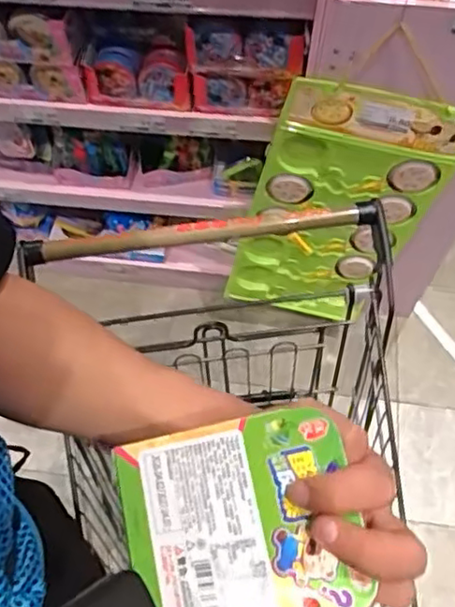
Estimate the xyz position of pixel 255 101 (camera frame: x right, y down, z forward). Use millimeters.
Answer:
(50, -368, 1116)

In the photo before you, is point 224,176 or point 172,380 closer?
point 172,380

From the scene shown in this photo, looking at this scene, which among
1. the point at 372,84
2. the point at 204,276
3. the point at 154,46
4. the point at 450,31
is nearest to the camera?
the point at 450,31

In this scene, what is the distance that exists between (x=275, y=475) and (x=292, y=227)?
1.655 feet

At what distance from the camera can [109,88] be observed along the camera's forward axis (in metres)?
1.104

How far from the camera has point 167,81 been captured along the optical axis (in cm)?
108.2

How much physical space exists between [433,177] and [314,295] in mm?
445

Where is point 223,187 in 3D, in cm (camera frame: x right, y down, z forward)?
(-1.0, -25.3, 134.4)

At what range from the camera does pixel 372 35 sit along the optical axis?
35.52 inches

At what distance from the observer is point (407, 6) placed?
0.858 m

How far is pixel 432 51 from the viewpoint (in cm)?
94.6

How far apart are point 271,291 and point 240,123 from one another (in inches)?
19.23

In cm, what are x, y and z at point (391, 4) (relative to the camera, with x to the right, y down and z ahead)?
(22.9, -41.8, 85.5)

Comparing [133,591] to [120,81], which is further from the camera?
[120,81]

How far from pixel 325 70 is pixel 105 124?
1.388ft

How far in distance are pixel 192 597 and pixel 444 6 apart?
831mm

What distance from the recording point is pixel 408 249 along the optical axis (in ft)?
4.733

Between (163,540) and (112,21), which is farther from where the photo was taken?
(112,21)

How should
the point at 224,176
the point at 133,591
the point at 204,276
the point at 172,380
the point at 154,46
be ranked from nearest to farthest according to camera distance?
the point at 133,591 < the point at 172,380 < the point at 154,46 < the point at 224,176 < the point at 204,276

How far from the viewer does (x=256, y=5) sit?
2.942 ft

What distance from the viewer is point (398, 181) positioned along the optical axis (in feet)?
3.698

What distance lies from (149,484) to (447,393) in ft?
4.463

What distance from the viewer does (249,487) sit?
12.43 inches
